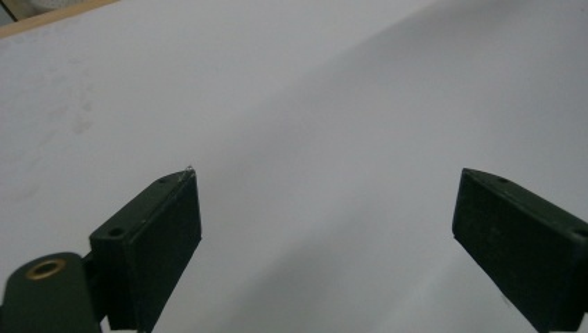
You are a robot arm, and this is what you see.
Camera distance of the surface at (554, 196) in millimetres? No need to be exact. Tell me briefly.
About 160 mm.

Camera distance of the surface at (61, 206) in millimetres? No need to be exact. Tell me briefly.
About 171 mm.

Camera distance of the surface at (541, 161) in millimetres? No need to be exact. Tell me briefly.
About 174 mm.

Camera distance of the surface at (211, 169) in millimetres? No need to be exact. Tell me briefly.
About 182 mm.

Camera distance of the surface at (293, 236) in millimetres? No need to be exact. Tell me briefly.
About 154 mm.

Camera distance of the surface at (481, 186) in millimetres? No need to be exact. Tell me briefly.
About 84 mm.

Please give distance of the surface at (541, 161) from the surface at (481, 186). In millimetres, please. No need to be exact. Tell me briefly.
About 129 mm, straight-line.

